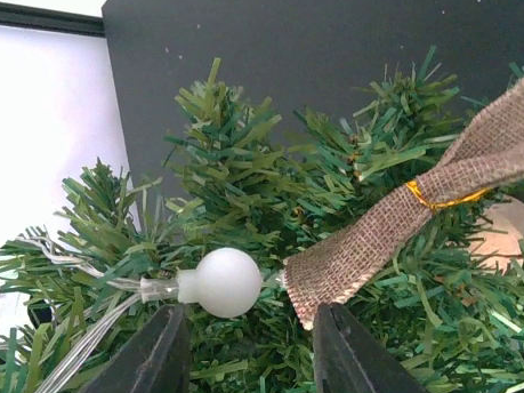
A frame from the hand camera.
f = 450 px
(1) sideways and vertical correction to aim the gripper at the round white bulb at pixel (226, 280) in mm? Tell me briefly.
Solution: The move is 6 millimeters left and 6 millimeters up.
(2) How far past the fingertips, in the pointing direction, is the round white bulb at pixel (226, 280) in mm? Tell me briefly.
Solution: I'd say 8 millimeters.
